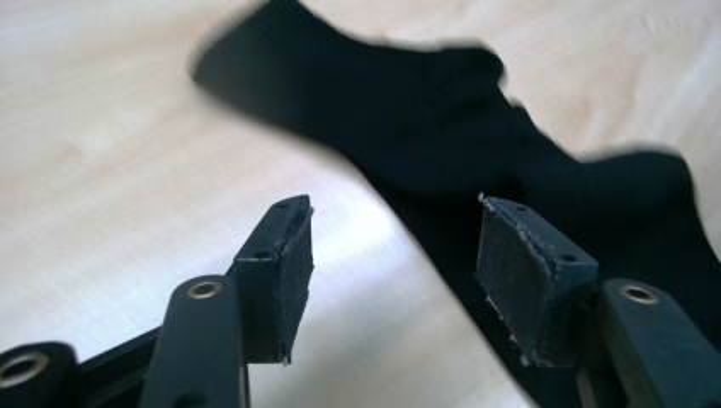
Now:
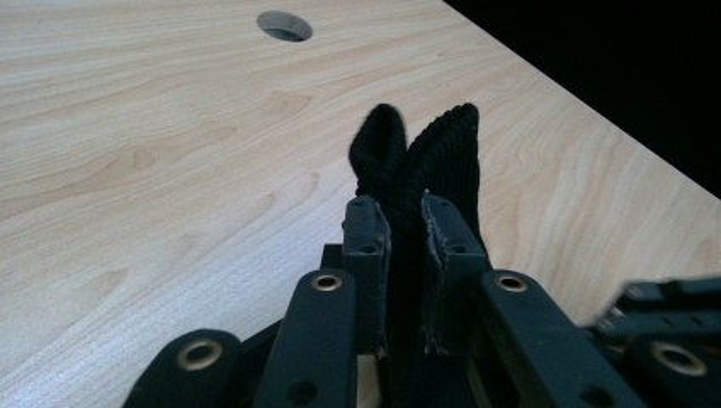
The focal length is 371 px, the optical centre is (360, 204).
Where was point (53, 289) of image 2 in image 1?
[138, 119]
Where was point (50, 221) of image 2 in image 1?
[139, 70]
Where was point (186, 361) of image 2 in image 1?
on the gripper
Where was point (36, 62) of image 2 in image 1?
out of view
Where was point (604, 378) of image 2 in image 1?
on the gripper
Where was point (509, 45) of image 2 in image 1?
out of view
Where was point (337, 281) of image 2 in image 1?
on the gripper
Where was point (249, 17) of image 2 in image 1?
out of view
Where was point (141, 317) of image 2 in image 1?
[207, 145]
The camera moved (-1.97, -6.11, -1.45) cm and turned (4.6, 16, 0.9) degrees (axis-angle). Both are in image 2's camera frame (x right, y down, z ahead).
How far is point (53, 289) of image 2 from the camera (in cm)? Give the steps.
In image 1: (138, 119)
Lens distortion: small
Without the rotation = (138, 119) rotated by (-4.6, -16, -0.9) degrees = (-32, 138)
Parallax in y = 138 - 289 = -151 px
Pixels from centre = 138 - 204 = -66 px
Depth = (focal length · move down - pixels from centre · move ahead) / parallax = (371 · (-6.11) - (-66) · (-1.45)) / (-151) = (-2266.81 - 95.7) / (-151) = -2362.51 / (-151) = 15.6 cm
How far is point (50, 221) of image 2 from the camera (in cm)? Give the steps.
In image 1: (139, 70)
Lens distortion: small
Without the rotation = (139, 70) rotated by (-4.6, -16, -0.9) degrees = (-27, 79)
Parallax in y = 79 - 221 = -142 px
Pixels from centre = 79 - 204 = -125 px
Depth = (focal length · move down - pixels from centre · move ahead) / parallax = (371 · (-6.11) - (-125) · (-1.45)) / (-142) = (-2266.81 - 181.25) / (-142) = -2448.06 / (-142) = 17.2 cm
